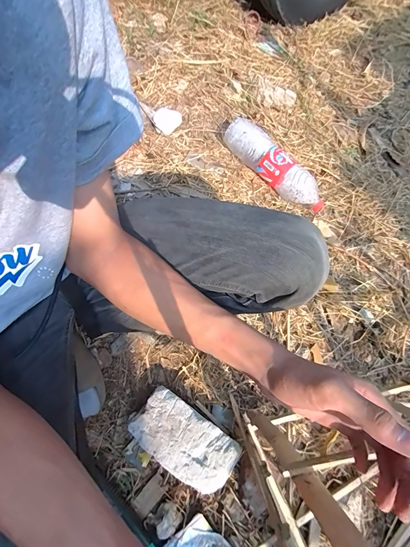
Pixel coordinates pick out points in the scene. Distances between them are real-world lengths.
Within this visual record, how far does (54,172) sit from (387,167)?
2.934 ft

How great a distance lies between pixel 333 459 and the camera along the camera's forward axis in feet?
1.06

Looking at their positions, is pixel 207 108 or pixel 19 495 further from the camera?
pixel 207 108

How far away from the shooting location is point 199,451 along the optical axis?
486 mm

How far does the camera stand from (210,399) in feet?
1.87

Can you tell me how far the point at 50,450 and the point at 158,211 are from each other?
28.7 centimetres

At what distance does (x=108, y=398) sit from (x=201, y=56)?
102.7 cm

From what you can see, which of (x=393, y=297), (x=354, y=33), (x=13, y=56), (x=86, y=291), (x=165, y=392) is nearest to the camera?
(x=13, y=56)

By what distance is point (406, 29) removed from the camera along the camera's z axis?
1007mm

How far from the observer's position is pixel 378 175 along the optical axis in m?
0.76

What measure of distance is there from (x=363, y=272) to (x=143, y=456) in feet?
2.08

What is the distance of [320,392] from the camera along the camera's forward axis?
21.3 centimetres

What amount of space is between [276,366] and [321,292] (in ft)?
1.46

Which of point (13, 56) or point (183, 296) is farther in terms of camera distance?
point (183, 296)

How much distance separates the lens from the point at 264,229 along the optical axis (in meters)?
0.30

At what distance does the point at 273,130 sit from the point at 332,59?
18.21 inches

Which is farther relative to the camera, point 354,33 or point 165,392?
point 354,33

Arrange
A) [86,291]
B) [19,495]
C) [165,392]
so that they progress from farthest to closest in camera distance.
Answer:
[165,392]
[86,291]
[19,495]

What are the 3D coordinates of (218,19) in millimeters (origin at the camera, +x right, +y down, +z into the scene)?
(51, -934, 1005)

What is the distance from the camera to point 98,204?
0.895 feet

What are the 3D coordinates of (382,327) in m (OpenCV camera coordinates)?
(0.404, 0.122, 0.624)

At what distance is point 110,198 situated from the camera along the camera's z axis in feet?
0.92

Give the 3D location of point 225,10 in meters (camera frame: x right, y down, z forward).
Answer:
(0.077, -0.987, 1.026)
